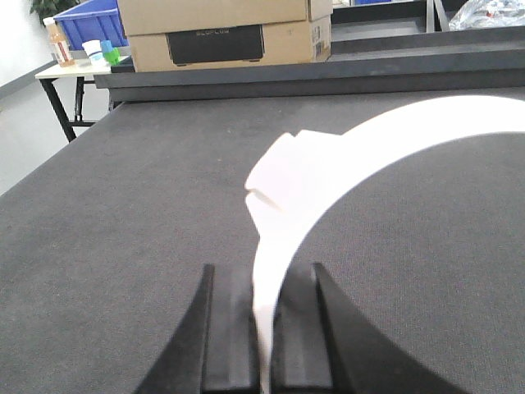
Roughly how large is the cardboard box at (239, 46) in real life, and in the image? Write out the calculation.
Real size ≈ 48.4 cm
Edges: (133, 58), (330, 37)
Size in the image = √((330 - 133)² + (58 - 37)²) = 198 px
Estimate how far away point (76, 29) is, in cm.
161.4
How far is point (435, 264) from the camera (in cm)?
46.1
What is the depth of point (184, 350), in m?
0.078
